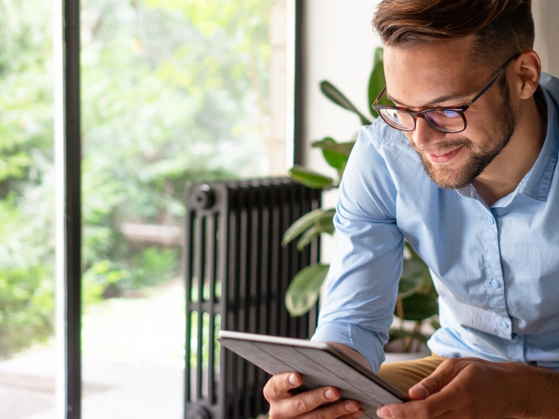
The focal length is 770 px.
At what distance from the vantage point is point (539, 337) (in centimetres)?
141

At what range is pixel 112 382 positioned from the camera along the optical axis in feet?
11.5

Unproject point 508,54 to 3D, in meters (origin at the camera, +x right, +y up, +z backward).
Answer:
(0.38, 0.26, -1.26)

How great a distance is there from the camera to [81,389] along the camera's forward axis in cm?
236

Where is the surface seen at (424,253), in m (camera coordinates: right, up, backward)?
(0.27, -0.08, -1.44)

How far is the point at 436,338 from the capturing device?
158cm

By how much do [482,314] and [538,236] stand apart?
0.65 feet

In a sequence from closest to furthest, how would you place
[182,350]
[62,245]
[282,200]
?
[62,245] < [282,200] < [182,350]

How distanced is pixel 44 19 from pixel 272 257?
4.19 ft

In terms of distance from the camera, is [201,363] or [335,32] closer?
[201,363]

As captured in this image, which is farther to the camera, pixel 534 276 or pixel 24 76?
pixel 24 76

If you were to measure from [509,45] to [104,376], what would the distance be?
2801 millimetres

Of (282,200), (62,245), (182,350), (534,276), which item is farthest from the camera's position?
(182,350)

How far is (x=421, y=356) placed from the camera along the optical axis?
2.35 metres

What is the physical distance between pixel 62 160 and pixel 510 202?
4.60ft

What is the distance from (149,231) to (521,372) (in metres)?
4.02

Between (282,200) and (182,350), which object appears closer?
(282,200)

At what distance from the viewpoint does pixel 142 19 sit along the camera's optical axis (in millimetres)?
4326

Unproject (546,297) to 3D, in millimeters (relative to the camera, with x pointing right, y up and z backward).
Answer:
(473, -156, -1343)

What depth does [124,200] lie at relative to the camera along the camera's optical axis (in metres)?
4.76

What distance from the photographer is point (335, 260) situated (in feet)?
4.80

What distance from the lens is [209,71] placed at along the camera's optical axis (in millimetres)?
4392

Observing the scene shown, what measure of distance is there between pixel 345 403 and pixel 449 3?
2.11ft
